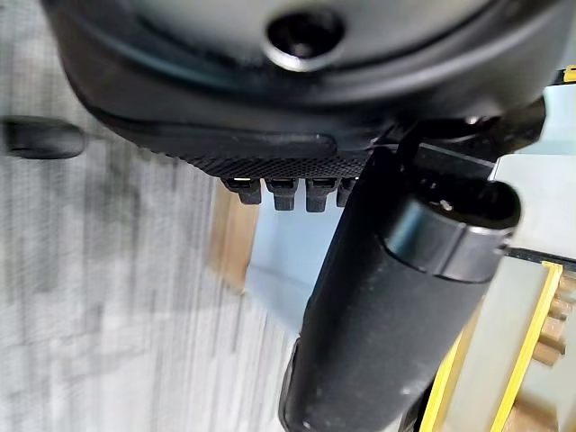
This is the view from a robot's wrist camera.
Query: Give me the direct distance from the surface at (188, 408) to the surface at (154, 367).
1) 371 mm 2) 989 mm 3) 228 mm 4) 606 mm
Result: 3
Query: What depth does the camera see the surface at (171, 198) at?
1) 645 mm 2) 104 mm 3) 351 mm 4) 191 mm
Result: 1
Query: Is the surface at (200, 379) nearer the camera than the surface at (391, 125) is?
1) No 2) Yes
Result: 1
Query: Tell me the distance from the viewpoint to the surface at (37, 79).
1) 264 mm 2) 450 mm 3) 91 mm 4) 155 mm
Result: 2
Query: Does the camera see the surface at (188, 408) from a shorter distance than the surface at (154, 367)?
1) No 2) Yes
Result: 1
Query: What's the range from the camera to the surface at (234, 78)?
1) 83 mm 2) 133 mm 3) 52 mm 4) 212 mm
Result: 3
